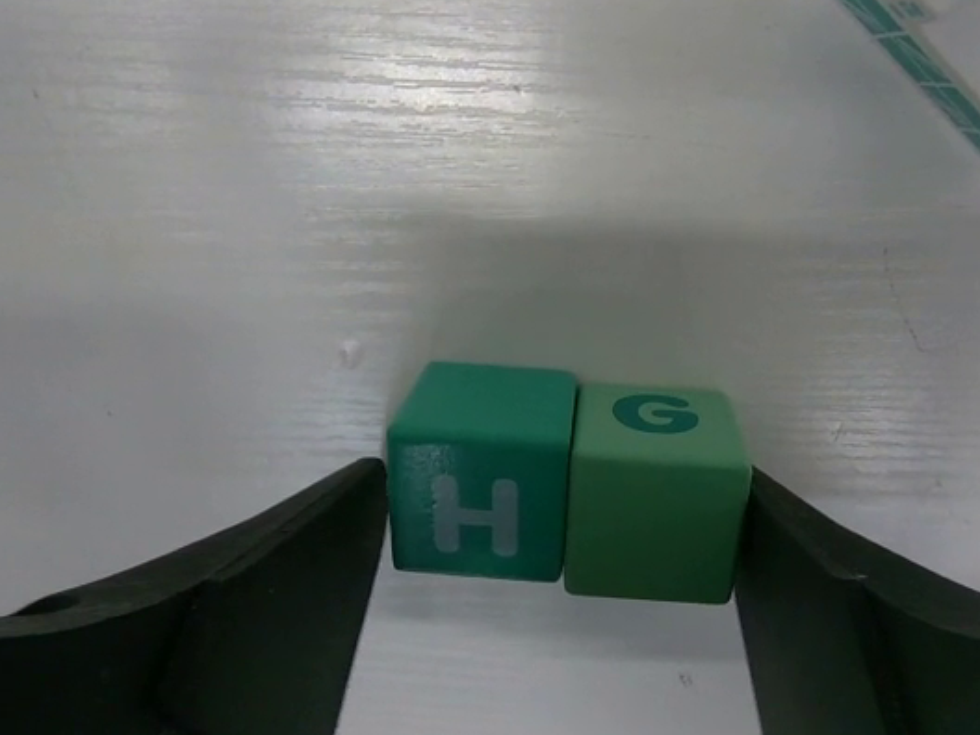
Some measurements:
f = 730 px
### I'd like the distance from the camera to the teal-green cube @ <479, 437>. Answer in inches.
~4.7 inches

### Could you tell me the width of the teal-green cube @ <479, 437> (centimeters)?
~2.9 centimeters

